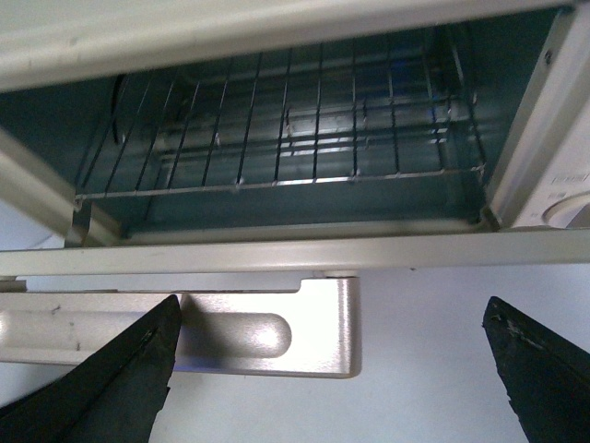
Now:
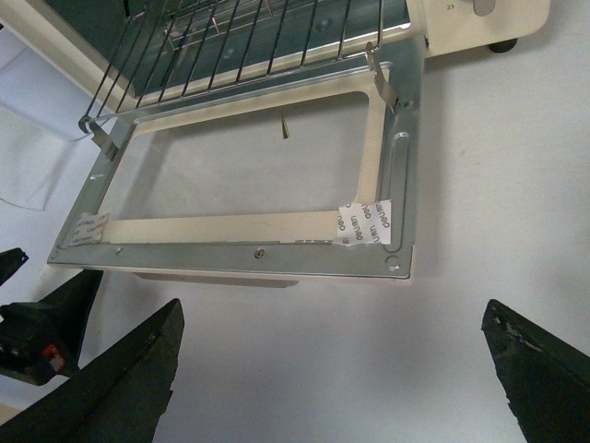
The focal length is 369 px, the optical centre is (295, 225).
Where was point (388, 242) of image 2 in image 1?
out of view
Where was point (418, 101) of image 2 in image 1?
hidden
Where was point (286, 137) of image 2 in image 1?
hidden
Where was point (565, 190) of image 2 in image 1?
out of view
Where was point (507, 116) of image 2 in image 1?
[551, 303]
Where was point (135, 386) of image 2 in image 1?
on the gripper
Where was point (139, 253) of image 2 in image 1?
out of view
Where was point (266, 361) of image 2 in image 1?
out of view
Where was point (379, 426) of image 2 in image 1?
out of view
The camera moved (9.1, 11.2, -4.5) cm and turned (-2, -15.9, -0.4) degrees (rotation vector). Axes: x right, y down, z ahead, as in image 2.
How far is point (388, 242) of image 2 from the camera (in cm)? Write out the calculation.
Match in image 1: out of view, so can't triangulate
Depth by eye ≈ 17.5 cm
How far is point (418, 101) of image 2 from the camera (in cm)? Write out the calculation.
Match in image 1: hidden, so can't triangulate
Depth by eye ≈ 20.7 cm
